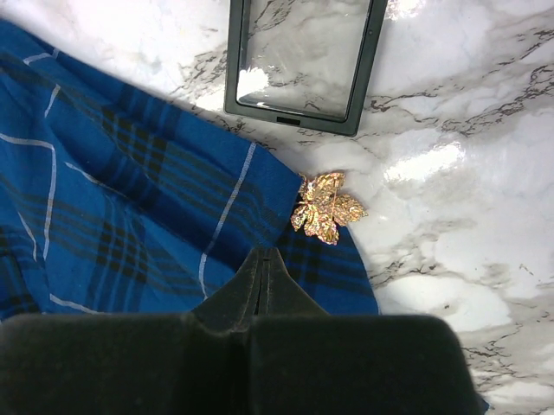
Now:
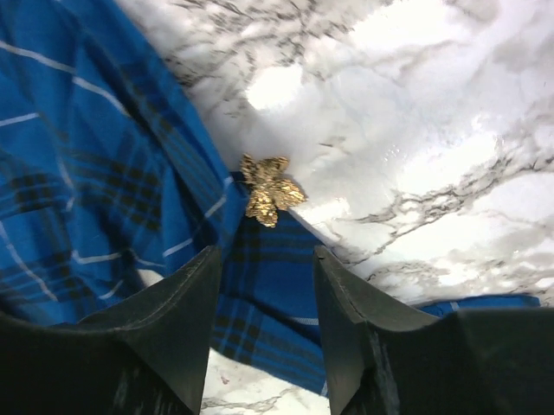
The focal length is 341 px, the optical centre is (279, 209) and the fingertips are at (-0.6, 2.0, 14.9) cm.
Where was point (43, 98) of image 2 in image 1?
[5, 168]
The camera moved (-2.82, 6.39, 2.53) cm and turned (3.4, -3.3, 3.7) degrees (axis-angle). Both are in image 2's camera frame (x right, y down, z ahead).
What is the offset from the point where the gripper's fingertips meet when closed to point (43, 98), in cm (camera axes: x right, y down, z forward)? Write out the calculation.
Same point in image 1: (5, 168)
Lens distortion: small
Corrected for the turn = (5, 168) rotated by (-3.4, 3.3, -3.7) degrees = (36, 206)
Disparity in y = 206 - 98 = 108 px
Pixels from centre = 206 - 209 = -3 px
Depth = (focal length * move down - pixels from centre * move ahead) / disparity = (341 * 6.39 - (-3) * 2.53) / 108 = (2178.99 - (-7.59)) / 108 = 2186.58 / 108 = 20.2 cm
Right of the camera ~ -14.1 cm
Down from the camera ~ -6.7 cm
From the fingertips = (right, down, depth) - fingertips = (-14.1, -6.7, 20.2) - (-0.6, 2.0, 14.9) = (-13.5, -8.7, 5.3) cm
Between the fingers? no
